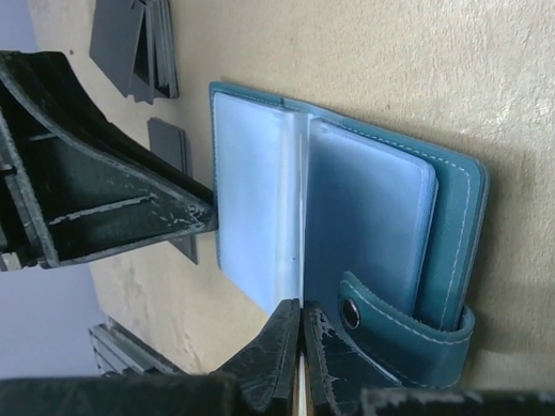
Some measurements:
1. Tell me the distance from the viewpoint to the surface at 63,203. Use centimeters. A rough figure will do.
23 cm
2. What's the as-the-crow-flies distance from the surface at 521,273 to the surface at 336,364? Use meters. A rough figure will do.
0.06 m
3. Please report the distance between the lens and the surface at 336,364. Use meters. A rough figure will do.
0.09 m
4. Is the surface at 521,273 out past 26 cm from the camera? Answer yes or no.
No
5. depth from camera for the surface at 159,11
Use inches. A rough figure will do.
10 in
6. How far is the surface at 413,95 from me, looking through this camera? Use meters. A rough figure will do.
0.14 m
